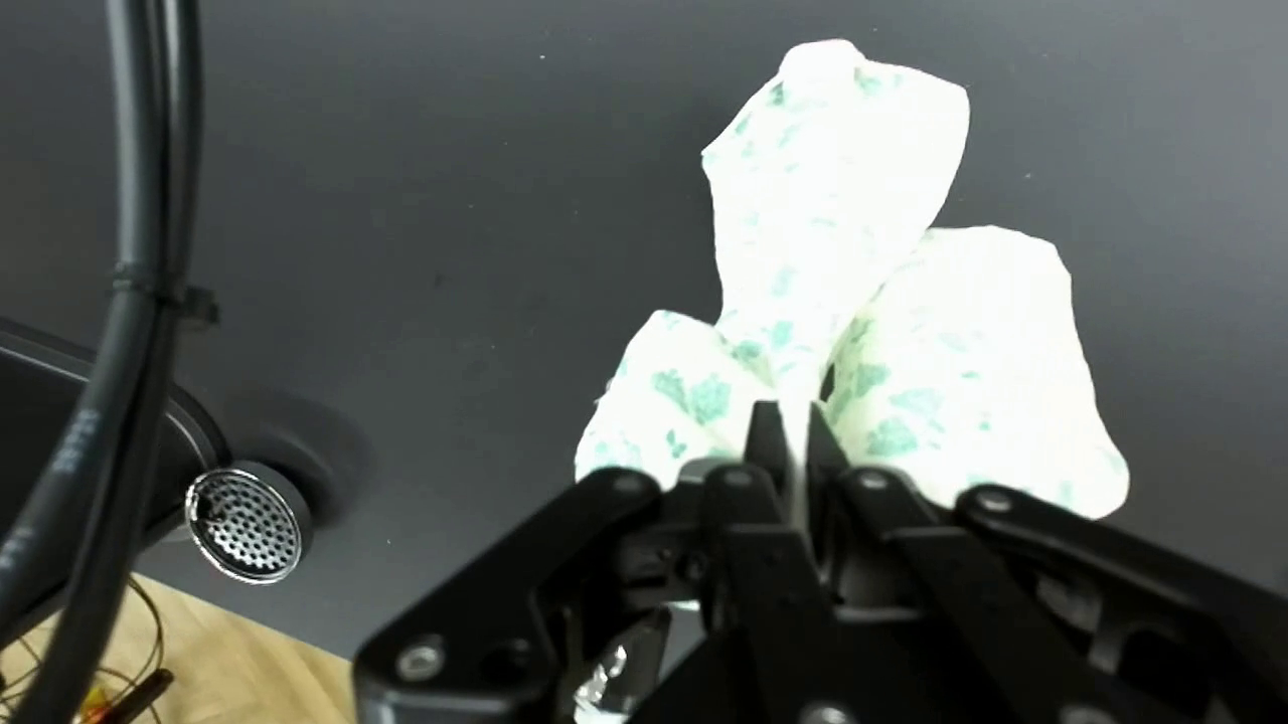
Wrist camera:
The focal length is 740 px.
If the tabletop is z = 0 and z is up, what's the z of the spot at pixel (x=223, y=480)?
It's 0.033 metres up.
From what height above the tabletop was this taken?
It's 0.423 metres up.
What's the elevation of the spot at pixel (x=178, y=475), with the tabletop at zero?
Its height is 0.029 metres.
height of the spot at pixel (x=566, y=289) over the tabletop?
Its height is 0.000 metres.
